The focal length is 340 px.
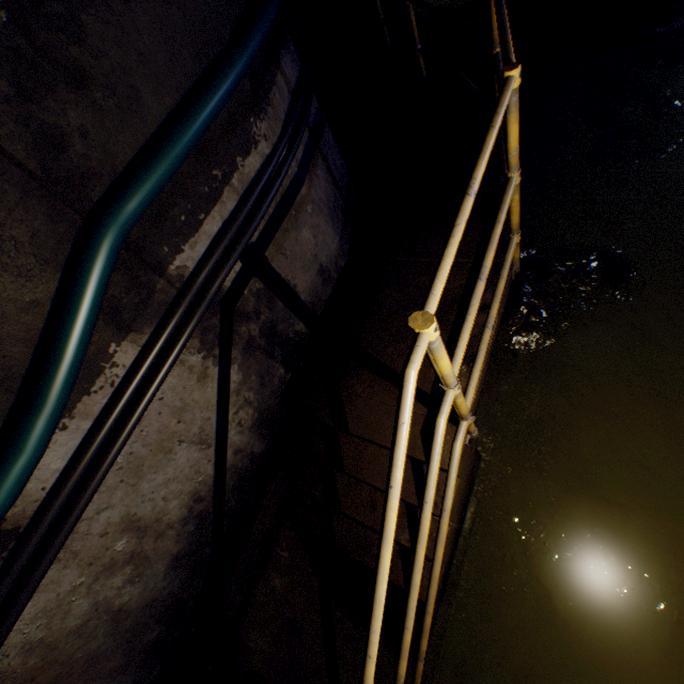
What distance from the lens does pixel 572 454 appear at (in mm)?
2576

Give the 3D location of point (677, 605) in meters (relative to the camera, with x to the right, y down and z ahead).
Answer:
(1.99, 1.56, 2.03)

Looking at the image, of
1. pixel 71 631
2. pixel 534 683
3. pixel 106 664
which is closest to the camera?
pixel 71 631

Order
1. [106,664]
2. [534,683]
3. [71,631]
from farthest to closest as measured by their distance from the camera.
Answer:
1. [534,683]
2. [106,664]
3. [71,631]

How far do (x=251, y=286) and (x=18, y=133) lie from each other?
1251mm

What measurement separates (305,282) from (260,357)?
701mm

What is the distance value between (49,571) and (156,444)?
0.67 m

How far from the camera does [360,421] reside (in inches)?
91.8

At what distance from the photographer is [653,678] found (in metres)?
1.94

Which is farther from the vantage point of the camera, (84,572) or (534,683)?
(534,683)

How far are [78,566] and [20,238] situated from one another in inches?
61.1

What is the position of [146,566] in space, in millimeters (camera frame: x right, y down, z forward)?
(-1143, 1318, 2004)

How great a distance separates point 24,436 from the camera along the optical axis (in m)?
1.29

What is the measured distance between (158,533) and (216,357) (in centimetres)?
109

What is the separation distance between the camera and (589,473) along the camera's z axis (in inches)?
97.7

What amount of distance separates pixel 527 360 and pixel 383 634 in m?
2.39

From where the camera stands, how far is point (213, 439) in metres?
2.24

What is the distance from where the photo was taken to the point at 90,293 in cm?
136

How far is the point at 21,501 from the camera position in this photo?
144 centimetres

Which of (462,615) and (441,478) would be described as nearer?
(441,478)

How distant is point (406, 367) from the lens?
1001 mm

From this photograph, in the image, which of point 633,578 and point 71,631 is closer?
point 71,631

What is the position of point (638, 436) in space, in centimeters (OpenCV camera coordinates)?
(214, 68, 246)
